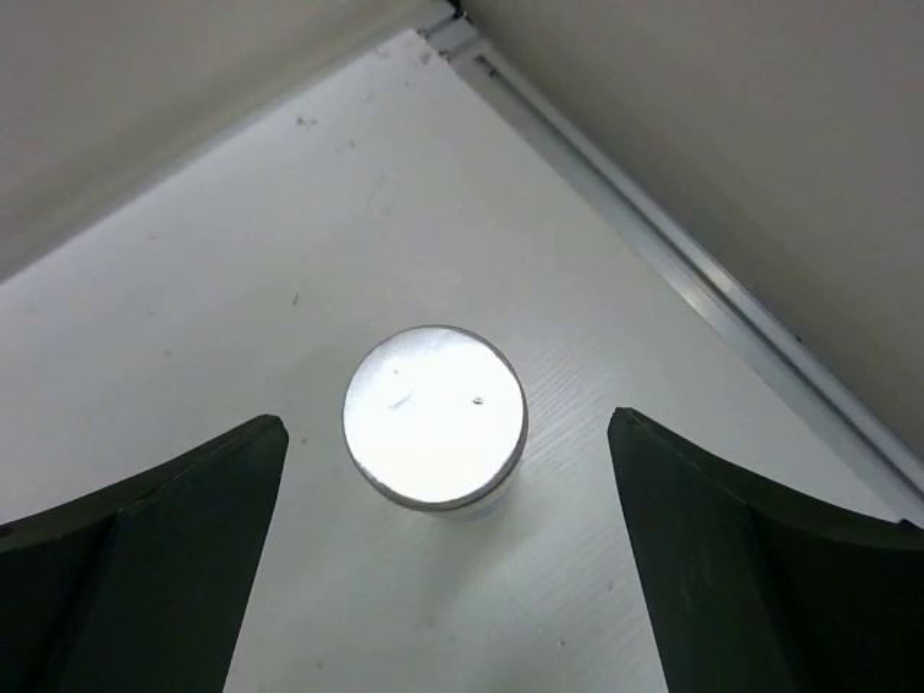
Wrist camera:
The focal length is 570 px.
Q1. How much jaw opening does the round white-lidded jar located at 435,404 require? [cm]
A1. Around 5.8 centimetres, I'd say.

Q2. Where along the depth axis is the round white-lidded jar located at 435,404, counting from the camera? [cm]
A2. 17.6 centimetres from the camera.

